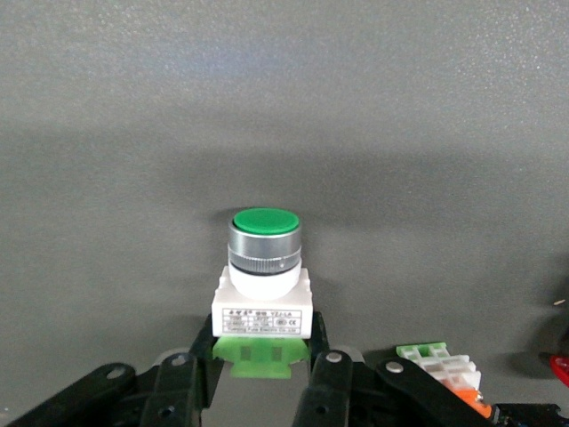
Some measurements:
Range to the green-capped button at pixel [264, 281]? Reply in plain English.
The camera is separated from the green-capped button at pixel [264, 281] by 5.0 in.

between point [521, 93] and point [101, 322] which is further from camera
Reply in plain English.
Given point [521, 93] and point [101, 322], the farther one from the lens is point [101, 322].

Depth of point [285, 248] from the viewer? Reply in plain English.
From where the picture was taken, point [285, 248] is about 4.9 in away.

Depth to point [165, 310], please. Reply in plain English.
Point [165, 310] lies at roughly 6.3 in from the camera.

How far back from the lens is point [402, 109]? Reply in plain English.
In camera coordinates, point [402, 109] has a depth of 5.3 in.

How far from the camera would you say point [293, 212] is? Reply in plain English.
The camera sees point [293, 212] at a depth of 5.7 in.

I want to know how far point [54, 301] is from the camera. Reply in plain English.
Point [54, 301] appears at a camera distance of 6.2 in.

